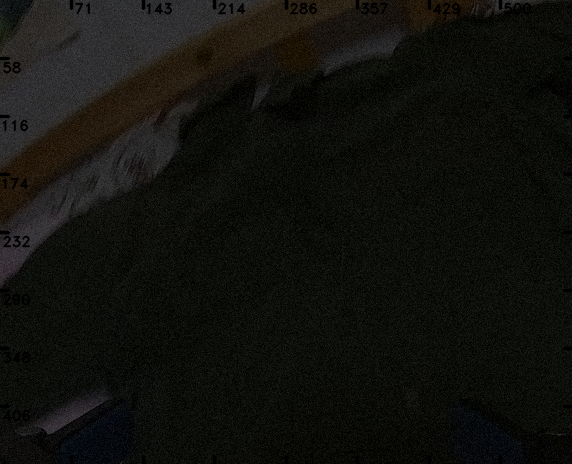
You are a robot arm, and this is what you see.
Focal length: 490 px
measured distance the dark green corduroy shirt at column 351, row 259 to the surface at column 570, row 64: 11.3 inches
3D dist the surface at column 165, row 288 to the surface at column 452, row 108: 13.3 inches
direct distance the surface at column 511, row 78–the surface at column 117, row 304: 17.5 inches
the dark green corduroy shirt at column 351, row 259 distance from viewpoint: 17.8 inches
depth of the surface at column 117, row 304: 17.3 inches
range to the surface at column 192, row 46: 24.0 inches
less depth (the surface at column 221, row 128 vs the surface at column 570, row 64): The surface at column 570, row 64
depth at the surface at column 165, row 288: 17.8 inches
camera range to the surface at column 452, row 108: 18.7 inches
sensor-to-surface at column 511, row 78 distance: 17.3 inches
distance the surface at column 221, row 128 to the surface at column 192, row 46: 6.1 inches
